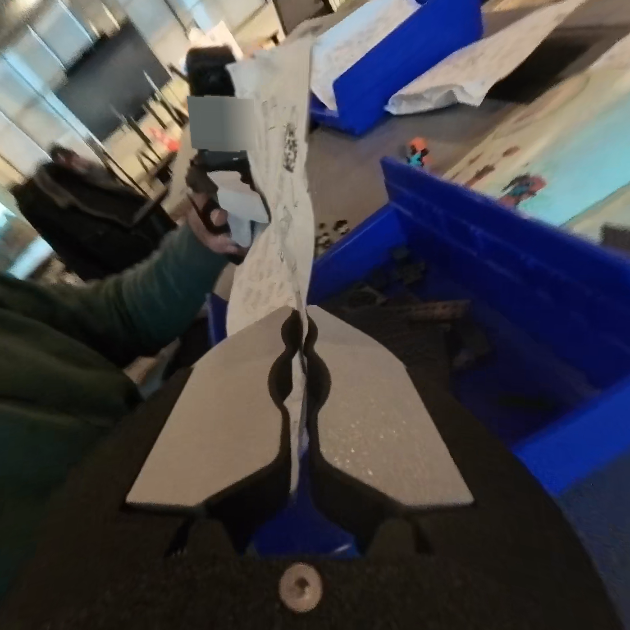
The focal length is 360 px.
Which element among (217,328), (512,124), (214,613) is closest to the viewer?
(214,613)

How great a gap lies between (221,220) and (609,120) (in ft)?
1.068

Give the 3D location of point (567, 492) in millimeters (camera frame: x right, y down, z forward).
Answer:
(135, 97, 197)

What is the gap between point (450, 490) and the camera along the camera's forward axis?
65 mm

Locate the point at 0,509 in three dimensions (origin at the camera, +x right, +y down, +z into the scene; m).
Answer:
(-0.240, 0.148, 0.259)

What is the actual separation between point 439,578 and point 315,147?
82.3 centimetres

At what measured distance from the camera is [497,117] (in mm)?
471

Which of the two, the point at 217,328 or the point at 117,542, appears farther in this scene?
the point at 217,328

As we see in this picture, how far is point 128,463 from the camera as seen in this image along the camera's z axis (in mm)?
68

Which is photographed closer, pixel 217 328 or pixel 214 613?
pixel 214 613

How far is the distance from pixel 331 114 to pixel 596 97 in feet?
1.474

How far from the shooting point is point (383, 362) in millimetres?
98

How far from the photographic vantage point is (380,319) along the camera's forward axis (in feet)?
1.025

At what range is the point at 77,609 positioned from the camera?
44 mm

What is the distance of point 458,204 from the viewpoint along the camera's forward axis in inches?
10.18

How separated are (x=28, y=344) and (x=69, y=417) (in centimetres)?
10.1

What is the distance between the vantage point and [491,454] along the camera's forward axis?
0.073 metres

